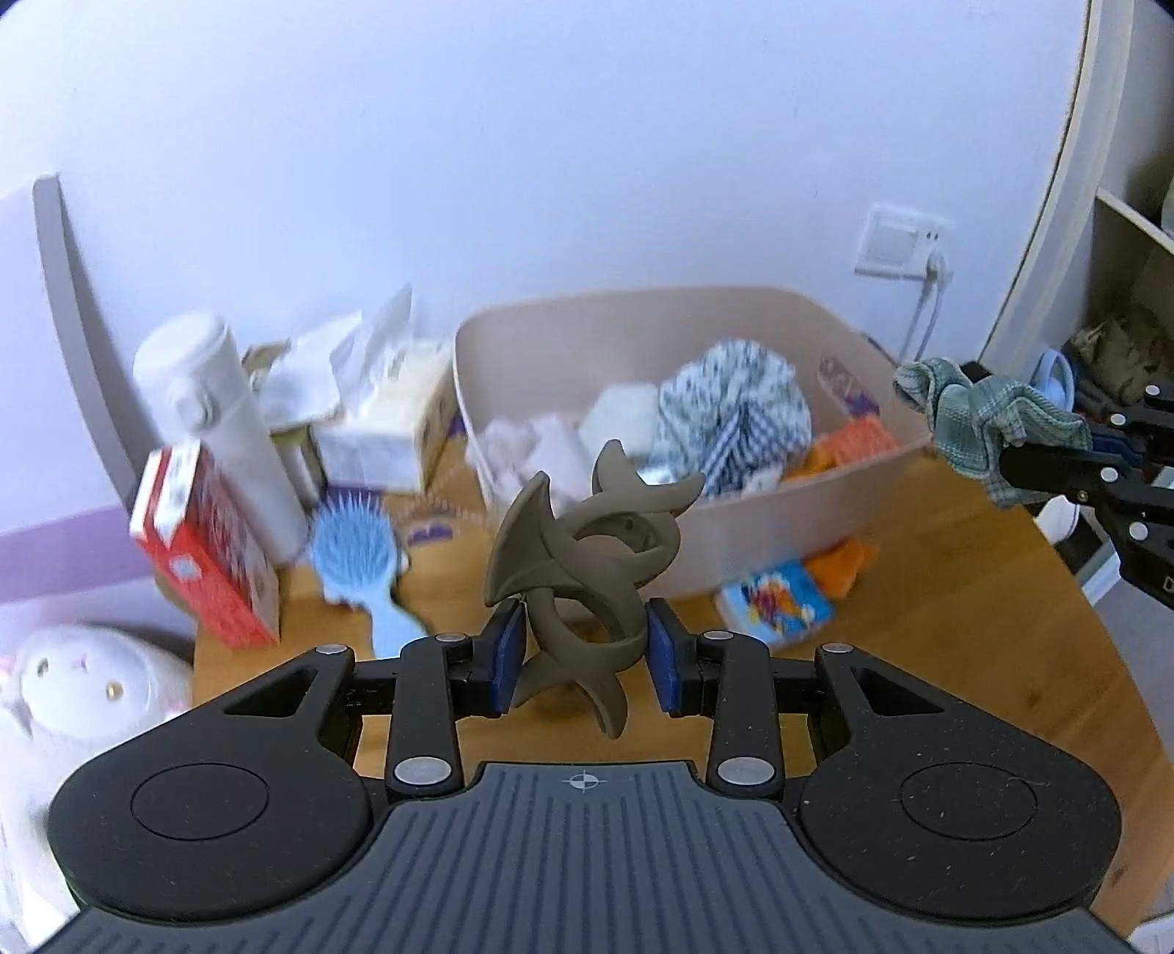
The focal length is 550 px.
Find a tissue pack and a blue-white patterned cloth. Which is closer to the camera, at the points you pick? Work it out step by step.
Tissue pack: at (389, 445), depth ≈ 36.5 cm
Blue-white patterned cloth: at (735, 415), depth ≈ 33.2 cm
Depths: 33.2 < 36.5
Closer to the camera: blue-white patterned cloth
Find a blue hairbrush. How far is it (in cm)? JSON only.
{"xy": [352, 544], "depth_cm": 33.5}
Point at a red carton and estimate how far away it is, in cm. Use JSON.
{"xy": [189, 525], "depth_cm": 21.9}
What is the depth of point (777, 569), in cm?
34.9
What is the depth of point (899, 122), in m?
0.42
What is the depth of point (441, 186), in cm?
38.4
